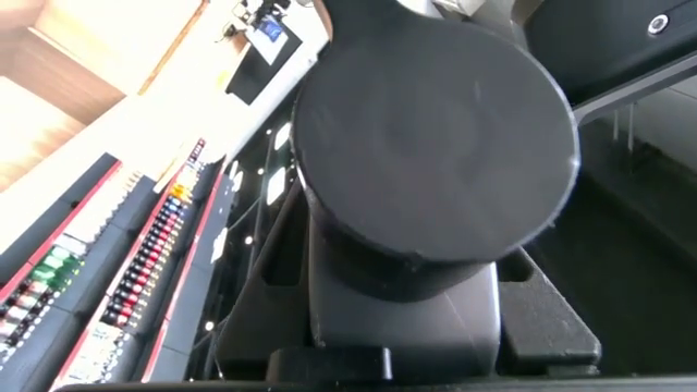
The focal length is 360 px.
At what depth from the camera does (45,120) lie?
85.3cm

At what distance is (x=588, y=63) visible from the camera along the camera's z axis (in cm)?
18.1

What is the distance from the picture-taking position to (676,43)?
175mm

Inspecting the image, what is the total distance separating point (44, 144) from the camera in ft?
2.65

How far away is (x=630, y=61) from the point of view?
0.18 m

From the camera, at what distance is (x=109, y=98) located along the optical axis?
91.3cm

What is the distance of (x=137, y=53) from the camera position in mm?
885

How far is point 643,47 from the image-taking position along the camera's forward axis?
0.587ft

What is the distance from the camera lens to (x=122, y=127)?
984 millimetres

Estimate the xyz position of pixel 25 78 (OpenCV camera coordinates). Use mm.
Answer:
(-777, -278, 856)
